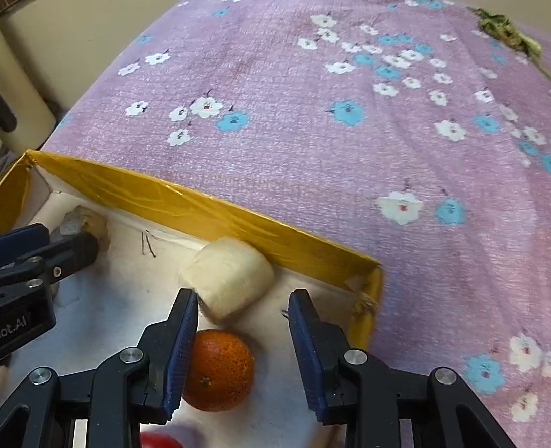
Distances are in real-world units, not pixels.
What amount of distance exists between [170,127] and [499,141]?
260mm

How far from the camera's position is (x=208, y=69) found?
0.253m

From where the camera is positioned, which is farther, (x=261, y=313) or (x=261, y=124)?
(x=261, y=124)

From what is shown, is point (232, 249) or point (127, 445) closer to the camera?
point (127, 445)

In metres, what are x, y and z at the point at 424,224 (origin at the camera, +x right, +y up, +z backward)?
(0.085, 0.000, -0.162)

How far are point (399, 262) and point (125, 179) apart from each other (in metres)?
0.148

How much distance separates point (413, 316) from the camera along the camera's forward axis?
0.138 metres

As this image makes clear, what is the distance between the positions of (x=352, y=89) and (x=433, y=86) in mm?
79

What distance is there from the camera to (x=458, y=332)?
0.129 m

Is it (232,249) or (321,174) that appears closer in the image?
(232,249)

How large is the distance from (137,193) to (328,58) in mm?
212

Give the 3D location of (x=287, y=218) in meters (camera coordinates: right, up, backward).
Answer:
(0.007, 0.003, -0.173)

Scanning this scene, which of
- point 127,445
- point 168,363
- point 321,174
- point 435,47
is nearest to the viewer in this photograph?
point 127,445

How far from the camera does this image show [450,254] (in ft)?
0.493

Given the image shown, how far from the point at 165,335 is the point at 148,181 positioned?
79 mm

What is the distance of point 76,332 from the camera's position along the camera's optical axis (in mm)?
137

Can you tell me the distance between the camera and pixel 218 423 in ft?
0.385

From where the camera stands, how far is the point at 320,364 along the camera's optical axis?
0.079 metres

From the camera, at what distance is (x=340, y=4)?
1.027 feet

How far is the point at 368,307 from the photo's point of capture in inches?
4.11

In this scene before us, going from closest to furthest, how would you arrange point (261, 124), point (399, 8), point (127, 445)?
point (127, 445), point (261, 124), point (399, 8)

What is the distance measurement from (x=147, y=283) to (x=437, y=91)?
10.36 inches

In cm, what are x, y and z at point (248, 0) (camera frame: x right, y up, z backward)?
(-2.6, 29.2, -32.8)
